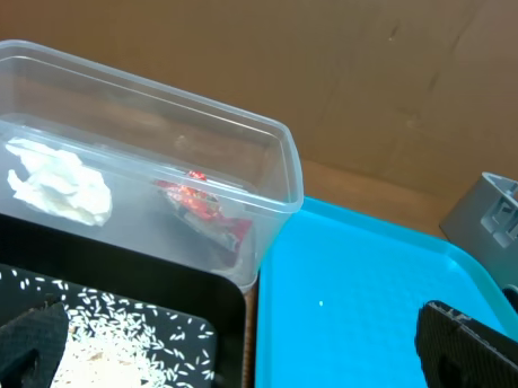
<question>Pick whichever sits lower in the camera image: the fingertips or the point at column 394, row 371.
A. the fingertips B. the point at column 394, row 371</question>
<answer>B</answer>
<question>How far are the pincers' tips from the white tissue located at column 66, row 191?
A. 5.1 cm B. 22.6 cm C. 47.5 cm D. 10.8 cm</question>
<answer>B</answer>
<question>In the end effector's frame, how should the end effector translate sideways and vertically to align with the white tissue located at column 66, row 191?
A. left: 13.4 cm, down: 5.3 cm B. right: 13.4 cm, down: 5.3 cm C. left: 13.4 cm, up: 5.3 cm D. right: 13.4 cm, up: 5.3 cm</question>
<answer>A</answer>
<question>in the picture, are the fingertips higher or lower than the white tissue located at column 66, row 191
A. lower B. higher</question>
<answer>A</answer>
